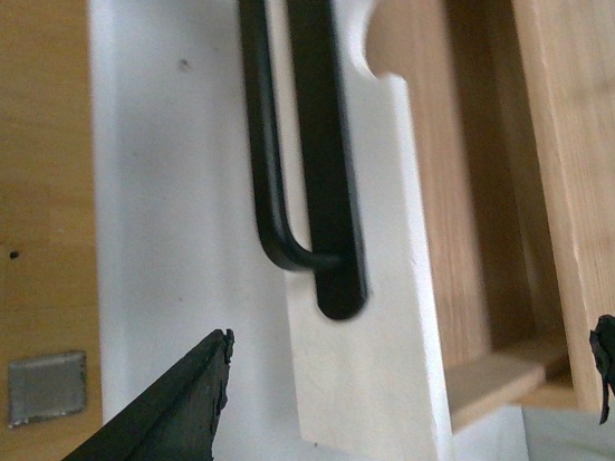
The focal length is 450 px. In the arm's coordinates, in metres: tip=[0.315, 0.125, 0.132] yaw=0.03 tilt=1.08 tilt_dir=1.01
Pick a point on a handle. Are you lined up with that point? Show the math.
Handle: at (336, 260)
Going straight down, the gripper lands at: (75, 346)
Offset right in the image ≈ 0.033 m
Offset up in the image ≈ 0.031 m
Image right, in the arm's axes = (cos(yaw), sin(yaw)) = (cos(0.03), sin(0.03)) = (1.000, 0.030)
Image up, in the arm's axes = (-sin(yaw), cos(yaw)) = (-0.030, 1.000)
Move = offset right × image right + offset up × image up = 0.033 × (1.000, 0.030) + 0.031 × (-0.030, 1.000) = (0.032, 0.032) m
Target = tip + move = (0.315, 0.125) + (0.032, 0.032) = (0.347, 0.157) m
Distance to move = √(0.032² + 0.032²) = 0.045 m
Lined up (within 0.02 m)? 0.045 ≥ 0.02, so no
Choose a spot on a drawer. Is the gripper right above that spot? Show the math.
Drawer: at (509, 212)
Going straight down, the gripper lands at: (75, 346)
Offset right in the image ≈ 0.247 m
Offset up in the image ≈ 0.113 m
Image right, in the arm's axes = (cos(yaw), sin(yaw)) = (cos(0.03), sin(0.03)) = (1.000, 0.030)
Image up, in the arm's axes = (-sin(yaw), cos(yaw)) = (-0.030, 1.000)
Move = offset right × image right + offset up × image up = 0.247 × (1.000, 0.030) + 0.113 × (-0.030, 1.000) = (0.244, 0.120) m
Target = tip + move = (0.315, 0.125) + (0.244, 0.120) = (0.559, 0.245) m
Distance to move = √(0.244² + 0.120²) = 0.272 m
Lined up (within 0.02 m)? 0.272 ≥ 0.02, so no
